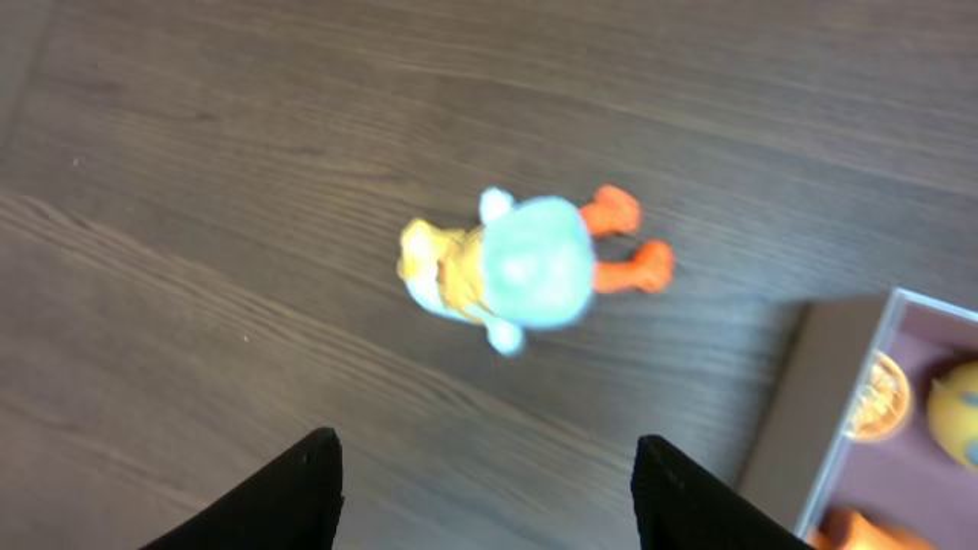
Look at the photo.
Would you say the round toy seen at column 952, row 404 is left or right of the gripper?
I'd say right.

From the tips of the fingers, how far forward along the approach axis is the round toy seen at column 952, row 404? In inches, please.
5.0 inches in the pointing direction.

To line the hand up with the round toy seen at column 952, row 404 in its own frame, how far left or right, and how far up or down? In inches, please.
Move the gripper 9.3 inches right and 3.8 inches down.

